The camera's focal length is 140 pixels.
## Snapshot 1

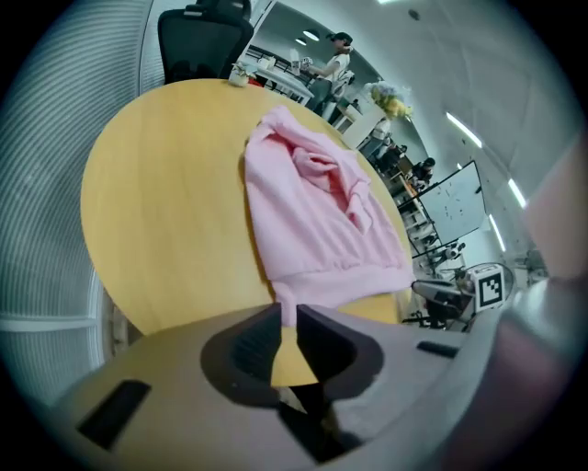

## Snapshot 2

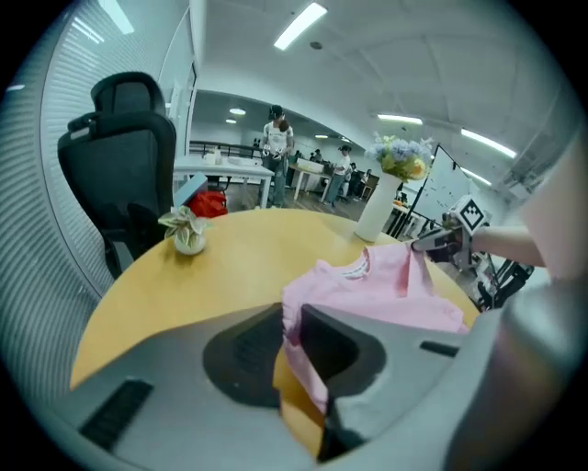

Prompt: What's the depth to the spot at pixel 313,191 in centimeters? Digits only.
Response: 439.0

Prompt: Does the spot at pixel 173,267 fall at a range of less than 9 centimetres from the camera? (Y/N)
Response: N.

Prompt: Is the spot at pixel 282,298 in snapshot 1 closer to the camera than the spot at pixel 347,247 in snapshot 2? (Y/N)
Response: Y.

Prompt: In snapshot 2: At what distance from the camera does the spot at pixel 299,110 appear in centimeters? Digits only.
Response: 287.4

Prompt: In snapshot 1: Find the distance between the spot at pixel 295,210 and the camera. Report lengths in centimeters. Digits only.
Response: 15.8

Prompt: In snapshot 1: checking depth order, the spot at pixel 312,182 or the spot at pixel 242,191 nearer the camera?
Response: spot at pixel 242,191

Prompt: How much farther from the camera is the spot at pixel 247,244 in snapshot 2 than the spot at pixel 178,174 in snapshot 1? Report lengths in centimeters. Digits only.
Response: 18.0

